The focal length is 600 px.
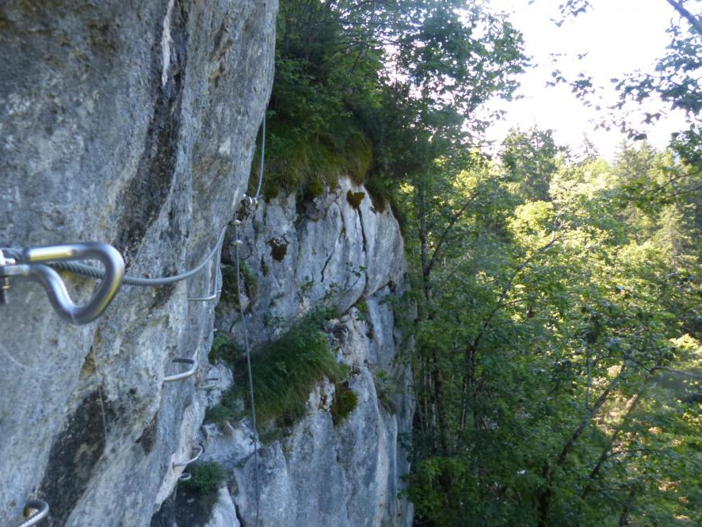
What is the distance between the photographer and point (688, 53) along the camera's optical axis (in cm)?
590

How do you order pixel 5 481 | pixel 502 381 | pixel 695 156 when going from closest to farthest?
pixel 5 481, pixel 695 156, pixel 502 381

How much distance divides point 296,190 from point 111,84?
5.56 meters

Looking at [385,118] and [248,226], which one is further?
[385,118]

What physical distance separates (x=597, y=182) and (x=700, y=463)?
9.49 m

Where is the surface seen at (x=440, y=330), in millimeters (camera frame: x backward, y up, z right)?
(-9066, -1018, 1360)

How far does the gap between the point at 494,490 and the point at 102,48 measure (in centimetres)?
927

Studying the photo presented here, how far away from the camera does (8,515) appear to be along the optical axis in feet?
6.12

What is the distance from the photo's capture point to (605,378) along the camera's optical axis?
8.60m

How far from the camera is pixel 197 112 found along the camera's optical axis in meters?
3.02

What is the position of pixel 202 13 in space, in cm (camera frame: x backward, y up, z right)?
(-273, 114, -68)

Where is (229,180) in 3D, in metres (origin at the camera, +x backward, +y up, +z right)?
(-3.73, 0.52, -0.76)

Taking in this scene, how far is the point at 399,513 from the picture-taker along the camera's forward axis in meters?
9.30

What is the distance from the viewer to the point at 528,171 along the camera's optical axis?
10.3 metres

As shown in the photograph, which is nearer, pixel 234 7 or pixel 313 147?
pixel 234 7

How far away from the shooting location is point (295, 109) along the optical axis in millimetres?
7466

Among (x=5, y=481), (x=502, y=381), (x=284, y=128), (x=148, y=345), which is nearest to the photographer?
(x=5, y=481)

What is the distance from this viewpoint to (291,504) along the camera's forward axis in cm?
607

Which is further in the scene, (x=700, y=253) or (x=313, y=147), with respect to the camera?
(x=313, y=147)

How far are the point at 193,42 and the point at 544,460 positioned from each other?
769cm

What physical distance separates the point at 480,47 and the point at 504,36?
1.79ft

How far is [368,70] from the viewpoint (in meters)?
8.87

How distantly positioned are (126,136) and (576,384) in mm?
7992
